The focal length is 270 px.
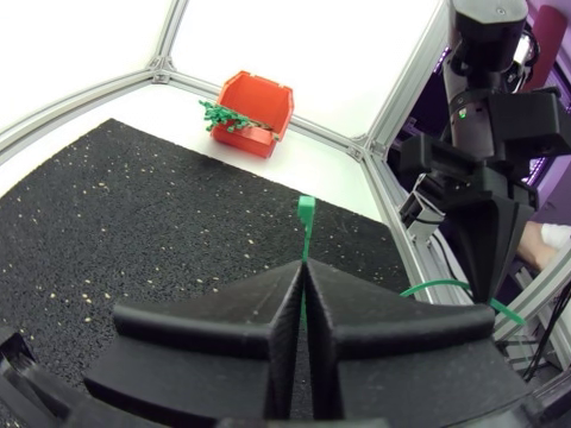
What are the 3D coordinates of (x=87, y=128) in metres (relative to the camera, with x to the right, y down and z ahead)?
(-0.369, -0.146, 0.381)

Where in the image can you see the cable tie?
(305,222)

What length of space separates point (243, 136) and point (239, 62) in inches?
14.33

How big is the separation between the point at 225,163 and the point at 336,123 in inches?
18.15

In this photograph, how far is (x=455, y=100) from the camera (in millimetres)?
166

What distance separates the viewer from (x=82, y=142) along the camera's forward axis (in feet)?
1.087

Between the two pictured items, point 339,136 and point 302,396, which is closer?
point 302,396

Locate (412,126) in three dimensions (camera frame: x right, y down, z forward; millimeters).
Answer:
(902, -617, 1703)

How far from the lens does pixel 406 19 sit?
0.569m

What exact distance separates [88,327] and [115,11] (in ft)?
1.976

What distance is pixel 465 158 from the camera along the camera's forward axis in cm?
13.8

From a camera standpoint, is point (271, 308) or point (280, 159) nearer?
point (271, 308)

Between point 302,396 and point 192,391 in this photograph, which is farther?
point 302,396

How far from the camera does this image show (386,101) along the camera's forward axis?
72.1 cm

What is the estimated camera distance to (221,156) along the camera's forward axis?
1.599 feet

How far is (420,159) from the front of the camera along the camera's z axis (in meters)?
0.132

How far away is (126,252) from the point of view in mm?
245

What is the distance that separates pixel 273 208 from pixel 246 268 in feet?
0.431
